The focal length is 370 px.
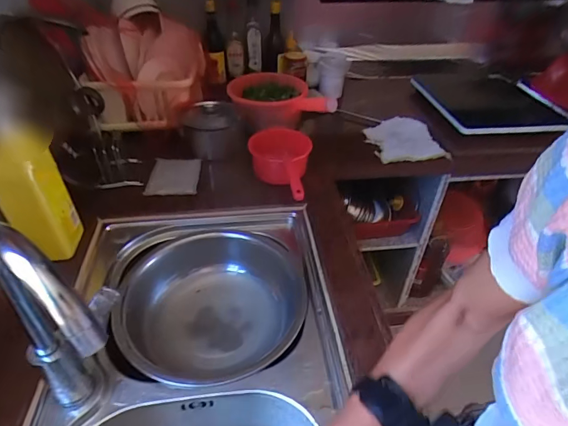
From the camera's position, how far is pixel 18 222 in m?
0.600

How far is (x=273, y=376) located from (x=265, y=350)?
127 mm

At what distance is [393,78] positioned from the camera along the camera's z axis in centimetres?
139.1

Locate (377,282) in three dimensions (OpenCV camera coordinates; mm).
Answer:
(371, 275, 1478)

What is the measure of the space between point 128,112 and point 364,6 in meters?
1.000

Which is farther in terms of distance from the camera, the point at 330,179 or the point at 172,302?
the point at 330,179

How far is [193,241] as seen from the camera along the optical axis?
2.538 feet

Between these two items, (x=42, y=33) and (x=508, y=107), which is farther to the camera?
(x=508, y=107)

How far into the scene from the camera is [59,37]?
0.856 meters

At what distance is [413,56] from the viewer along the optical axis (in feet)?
4.484

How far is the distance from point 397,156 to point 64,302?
2.681ft

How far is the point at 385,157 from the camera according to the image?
3.077 feet

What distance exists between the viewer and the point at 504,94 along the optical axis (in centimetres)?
159.6

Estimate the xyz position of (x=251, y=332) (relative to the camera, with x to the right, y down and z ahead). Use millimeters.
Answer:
(-61, 224, 697)

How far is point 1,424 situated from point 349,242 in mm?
586

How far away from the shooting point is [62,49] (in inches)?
34.35

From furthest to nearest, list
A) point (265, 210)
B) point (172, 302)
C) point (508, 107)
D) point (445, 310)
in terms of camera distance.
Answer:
1. point (508, 107)
2. point (265, 210)
3. point (172, 302)
4. point (445, 310)

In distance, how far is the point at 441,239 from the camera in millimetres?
1346

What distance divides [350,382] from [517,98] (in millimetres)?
1608

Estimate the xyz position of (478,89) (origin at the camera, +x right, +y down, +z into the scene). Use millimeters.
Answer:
(807, -512, 1550)

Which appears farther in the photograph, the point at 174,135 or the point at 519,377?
the point at 174,135

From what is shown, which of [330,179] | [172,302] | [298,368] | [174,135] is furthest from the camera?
[174,135]

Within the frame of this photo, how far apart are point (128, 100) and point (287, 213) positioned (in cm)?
51.1
